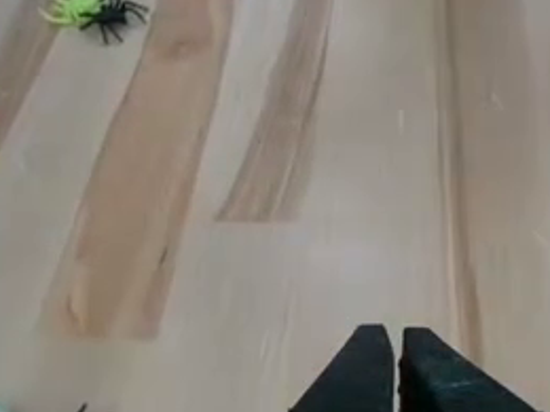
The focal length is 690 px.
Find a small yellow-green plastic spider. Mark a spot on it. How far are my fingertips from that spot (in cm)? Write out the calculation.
Where the fingertips would meet: at (407, 365), depth: about 10.9 cm
Small yellow-green plastic spider: at (75, 7), depth: about 33.4 cm
Forward = object depth - fingertip depth = 33.4 - 10.9 = 22.5 cm
Right of the fingertips: about -14.0 cm
Down from the fingertips: about -13.6 cm
Straight-line distance = sqrt(forward^2 + right^2 + down^2) = sqrt(22.5^2 + (-14.0)^2 + (-13.6)^2) = 29.8 cm
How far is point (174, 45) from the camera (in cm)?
31.1
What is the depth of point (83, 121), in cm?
28.6
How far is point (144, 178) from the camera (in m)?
0.264
